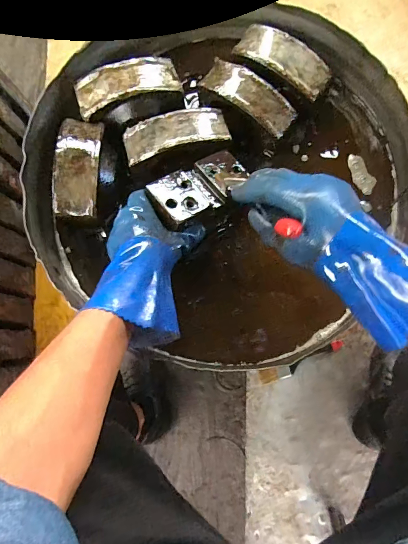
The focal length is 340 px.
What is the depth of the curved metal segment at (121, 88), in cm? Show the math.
Opposite edges: (76, 99), (175, 68)
Actual size: about 15.9 cm
Size in pixels = sqrt((175 - 76)^2 + (99 - 68)^2) = 104 px
Depth = focal length * actual size / size in pixels = 340 * 15.9 / 104 = 52.0 cm
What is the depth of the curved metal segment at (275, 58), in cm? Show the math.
Opposite edges: (243, 33), (327, 84)
Actual size: about 15.3 cm
Size in pixels = sqrt((327 - 243)^2 + (84 - 33)^2) = 98 px
Depth = focal length * actual size / size in pixels = 340 * 15.3 / 98 = 53.1 cm
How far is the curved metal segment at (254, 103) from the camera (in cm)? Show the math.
Opposite edges: (210, 69), (291, 124)
Actual size: about 15.1 cm
Size in pixels = sqrt((291 - 210)^2 + (124 - 69)^2) = 98 px
Depth = focal length * actual size / size in pixels = 340 * 15.1 / 98 = 52.4 cm
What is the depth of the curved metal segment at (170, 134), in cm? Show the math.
Opposite edges: (124, 146), (224, 119)
Actual size: about 15.5 cm
Size in pixels = sqrt((224 - 124)^2 + (146 - 119)^2) = 104 px
Depth = focal length * actual size / size in pixels = 340 * 15.5 / 104 = 50.7 cm
